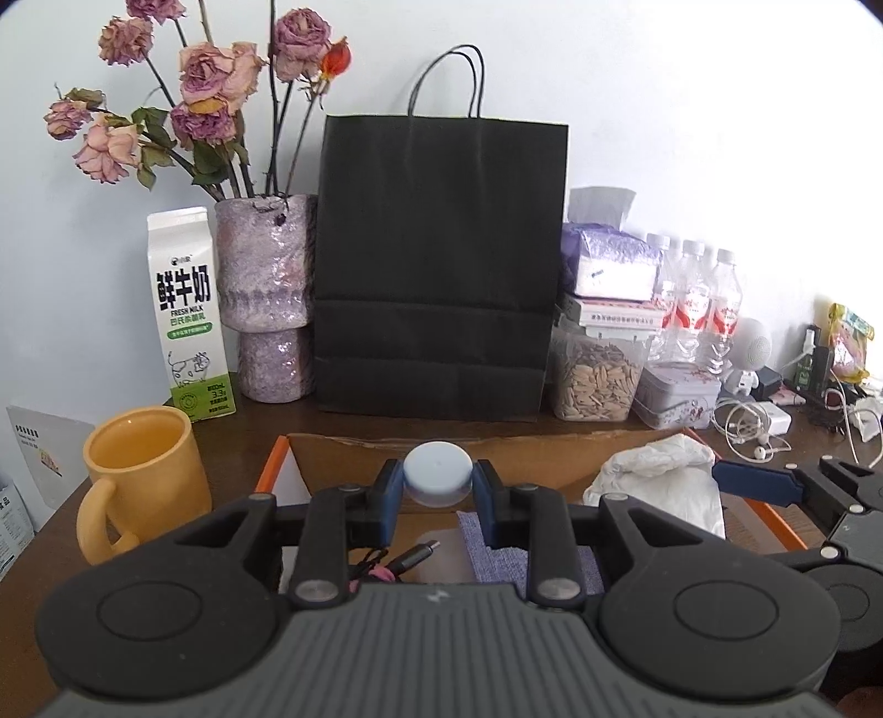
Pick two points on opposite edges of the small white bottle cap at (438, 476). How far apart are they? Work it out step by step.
True span ≈ 2.3 cm
Edges: (438, 441), (438, 507)
Span in pixels = 507 − 441 = 66 px
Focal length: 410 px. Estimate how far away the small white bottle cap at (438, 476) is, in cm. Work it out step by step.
Depth = focal length × true span ÷ span in pixels = 410 × 2.3 ÷ 66 = 14.3 cm
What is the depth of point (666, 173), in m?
0.457
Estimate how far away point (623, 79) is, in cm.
40.9
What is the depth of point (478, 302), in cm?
42.1
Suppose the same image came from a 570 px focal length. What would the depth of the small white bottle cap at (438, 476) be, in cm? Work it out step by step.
Depth = focal length × true span ÷ span in pixels = 570 × 2.3 ÷ 66 = 19.9 cm
